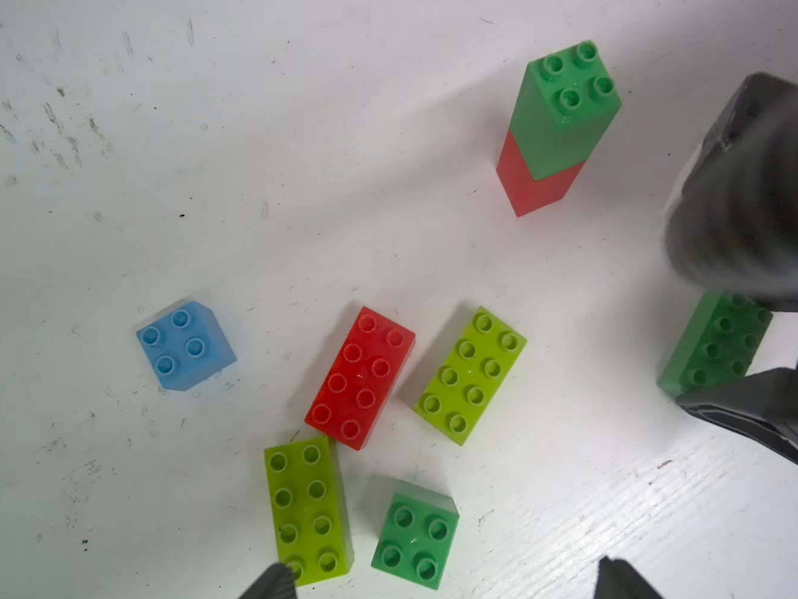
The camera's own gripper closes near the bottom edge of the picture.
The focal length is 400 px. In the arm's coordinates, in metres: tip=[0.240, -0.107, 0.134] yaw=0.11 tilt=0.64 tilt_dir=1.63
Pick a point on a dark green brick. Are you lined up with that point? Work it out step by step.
Dark green brick: at (713, 345)
Spot straight below the gripper: (442, 509)
Offset right in the picture ≈ 0.145 m
Offset up in the picture ≈ 0.075 m
Picture right, in the arm's axes = (cos(yaw), sin(yaw)) = (cos(0.11), sin(0.11)) = (0.994, 0.110)
Picture up, in the arm's axes = (-sin(yaw), cos(yaw)) = (-0.110, 0.994)
Move = offset right × picture right + offset up × picture up = 0.145 × (0.994, 0.110) + 0.075 × (-0.110, 0.994) = (0.136, 0.090) m
New position = tip + move = (0.240, -0.107) + (0.136, 0.090) = (0.376, -0.017) m
Length of the move = √(0.136² + 0.090²) = 0.163 m
Lined up (within 0.02 m)? 0.163 ≥ 0.02, so no
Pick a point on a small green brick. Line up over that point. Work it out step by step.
Small green brick: at (416, 535)
Spot straight below the gripper: (442, 509)
Offset right in the picture ≈ -0.012 m
Offset up in the picture ≈ -0.011 m
Picture right, in the arm's axes = (cos(yaw), sin(yaw)) = (cos(0.11), sin(0.11)) = (0.994, 0.110)
Picture up, in the arm's axes = (-sin(yaw), cos(yaw)) = (-0.110, 0.994)
Move = offset right × picture right + offset up × picture up = -0.012 × (0.994, 0.110) + (-0.011) × (-0.110, 0.994) = (-0.011, -0.012) m
New position = tip + move = (0.240, -0.107) + (-0.011, -0.012) = (0.229, -0.119) m
Length of the move = √((-0.011)² + (-0.012)²) = 0.016 m
Already lined up (within 0.02 m)? 0.016 < 0.02, so yes
